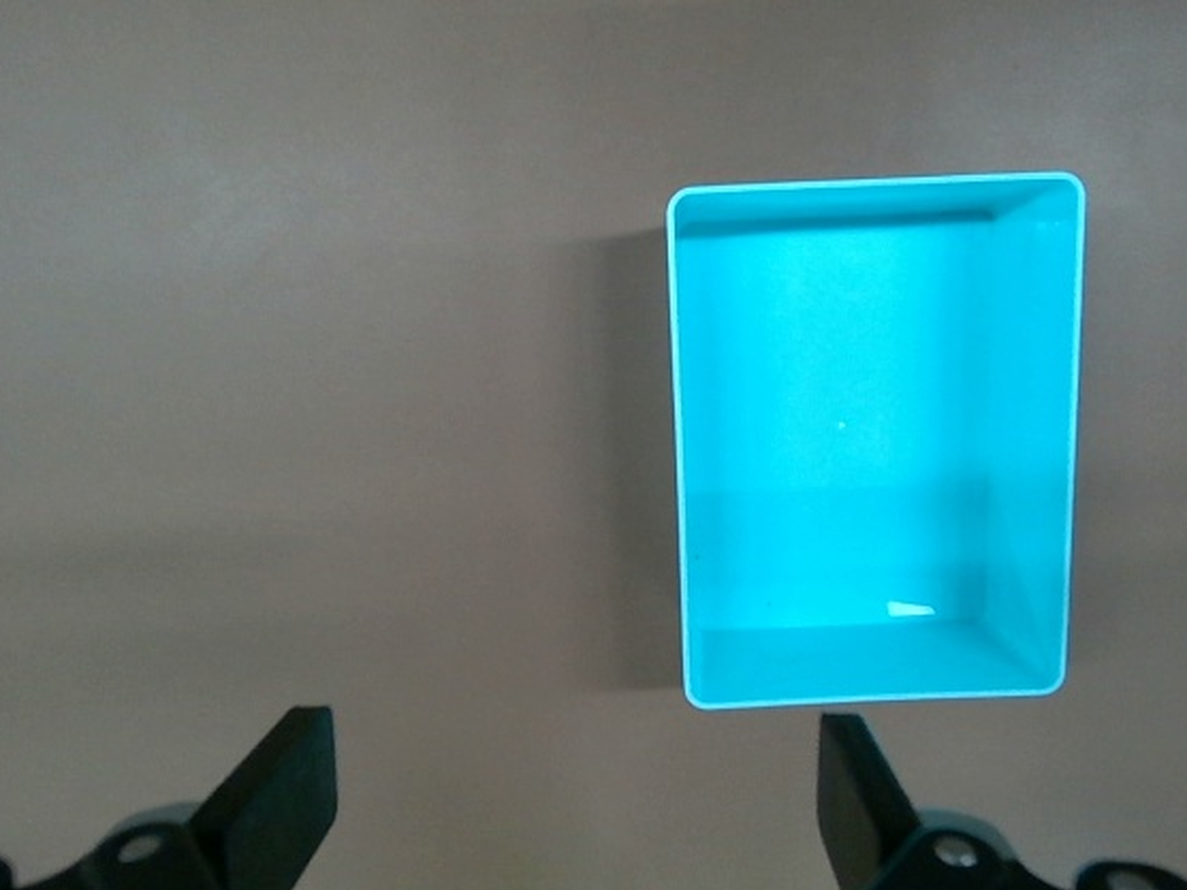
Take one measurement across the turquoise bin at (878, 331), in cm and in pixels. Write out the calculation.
Real span ≈ 25.2 cm
Edges: (677, 447), (1074, 433)
Span in pixels = √((1074 − 677)² + (447 − 433)²) = 397 px
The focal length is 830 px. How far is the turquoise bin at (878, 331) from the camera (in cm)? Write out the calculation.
Depth = focal length × real span / span in pixels = 830 × 25.2 / 397 = 52.7 cm
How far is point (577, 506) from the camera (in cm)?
59.6
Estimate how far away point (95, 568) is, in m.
0.61
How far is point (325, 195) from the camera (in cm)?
56.8
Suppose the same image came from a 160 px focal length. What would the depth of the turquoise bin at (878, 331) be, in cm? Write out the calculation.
Depth = focal length × real span / span in pixels = 160 × 25.2 / 397 = 10.2 cm
